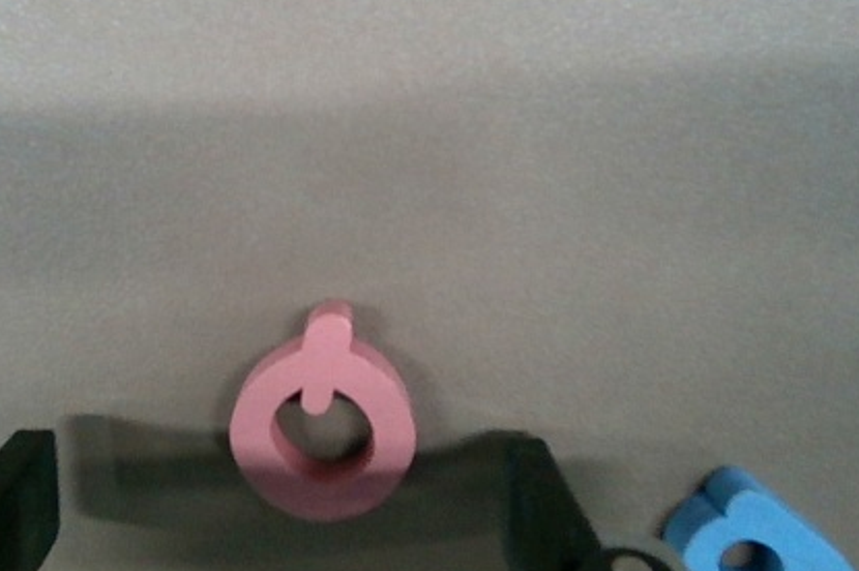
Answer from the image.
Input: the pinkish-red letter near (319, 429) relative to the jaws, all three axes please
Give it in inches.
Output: Right: 0.3 inches / up: 0.7 inches / back: 0.6 inches.
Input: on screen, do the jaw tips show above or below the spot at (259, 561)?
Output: Above.
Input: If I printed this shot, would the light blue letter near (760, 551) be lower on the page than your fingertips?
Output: Yes.
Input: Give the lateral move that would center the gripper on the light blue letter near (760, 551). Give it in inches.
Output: Right: 3.4 inches.
